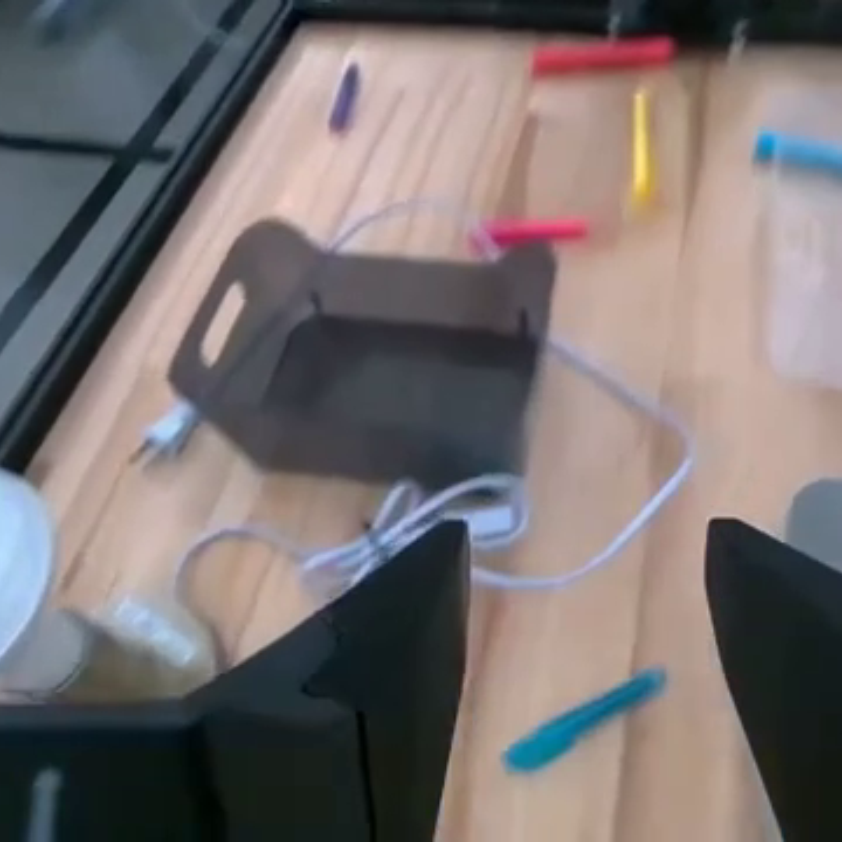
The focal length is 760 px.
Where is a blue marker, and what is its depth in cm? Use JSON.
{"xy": [585, 719], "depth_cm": 36.8}
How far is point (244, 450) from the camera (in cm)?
44.4
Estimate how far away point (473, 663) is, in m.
0.392
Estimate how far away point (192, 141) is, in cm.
61.2
